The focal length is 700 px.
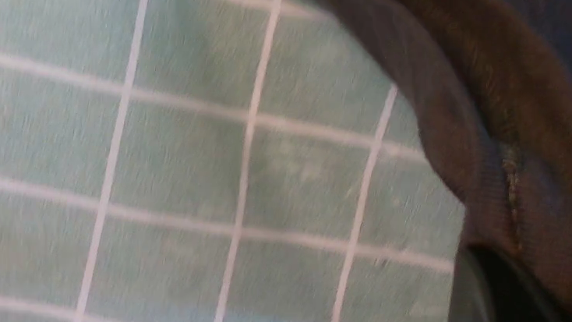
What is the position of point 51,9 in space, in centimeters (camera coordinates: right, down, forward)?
(-7.7, -5.0, 22.6)

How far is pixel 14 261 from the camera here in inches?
9.39

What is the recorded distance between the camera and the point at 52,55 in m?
0.229

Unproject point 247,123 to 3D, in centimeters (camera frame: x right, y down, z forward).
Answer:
(-1.4, -1.3, 24.8)

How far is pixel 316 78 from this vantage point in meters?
0.251

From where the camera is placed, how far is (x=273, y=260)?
0.259 metres

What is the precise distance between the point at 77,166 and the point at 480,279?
166 mm

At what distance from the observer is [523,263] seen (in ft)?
0.362

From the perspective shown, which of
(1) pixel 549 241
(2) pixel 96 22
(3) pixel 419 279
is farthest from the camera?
(3) pixel 419 279

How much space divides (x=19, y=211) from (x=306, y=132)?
0.103 m

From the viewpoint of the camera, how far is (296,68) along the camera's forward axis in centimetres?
24.9

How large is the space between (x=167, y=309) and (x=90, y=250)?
35 mm

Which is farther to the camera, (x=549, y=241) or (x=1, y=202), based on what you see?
(x=1, y=202)

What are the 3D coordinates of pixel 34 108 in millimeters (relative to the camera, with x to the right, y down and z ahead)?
(-84, -17, 231)

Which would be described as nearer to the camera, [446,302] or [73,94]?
[73,94]

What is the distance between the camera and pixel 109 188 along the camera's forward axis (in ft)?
0.792

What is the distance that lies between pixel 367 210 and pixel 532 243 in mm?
152

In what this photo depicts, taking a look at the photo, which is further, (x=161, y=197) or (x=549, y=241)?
(x=161, y=197)

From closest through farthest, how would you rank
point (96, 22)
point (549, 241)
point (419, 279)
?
point (549, 241) < point (96, 22) < point (419, 279)

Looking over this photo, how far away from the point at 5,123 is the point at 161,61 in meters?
0.056

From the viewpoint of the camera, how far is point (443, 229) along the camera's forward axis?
0.273 m

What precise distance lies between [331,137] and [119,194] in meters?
0.078

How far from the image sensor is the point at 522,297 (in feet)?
0.329
